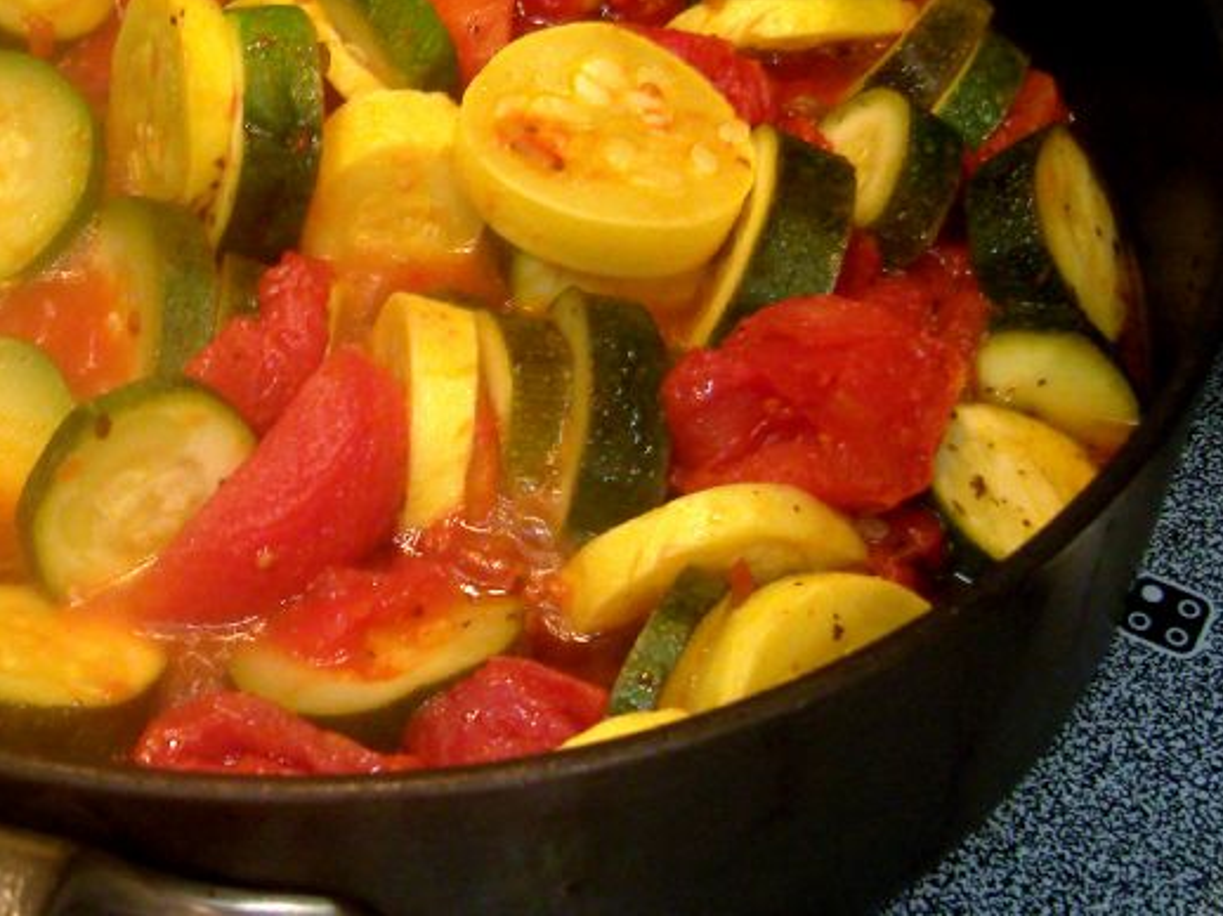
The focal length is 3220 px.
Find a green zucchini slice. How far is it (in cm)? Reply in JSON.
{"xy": [383, 664], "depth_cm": 49.4}
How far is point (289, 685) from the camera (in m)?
0.490
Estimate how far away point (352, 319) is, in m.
0.550
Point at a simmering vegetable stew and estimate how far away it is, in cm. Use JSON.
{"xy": [301, 275], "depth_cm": 53.8}
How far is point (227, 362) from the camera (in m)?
0.528
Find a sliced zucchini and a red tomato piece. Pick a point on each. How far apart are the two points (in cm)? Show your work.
Sliced zucchini: at (704, 546), depth ~ 49.6 cm
Red tomato piece: at (815, 404), depth ~ 51.8 cm
Gap in the image plane ~ 2.9 cm
Depth gap = 51.8 - 49.6 = 2.2 cm
Distance = sqrt(gap in the image plane**2 + depth gap**2) = sqrt(2.9**2 + 2.2**2) = 3.6 cm
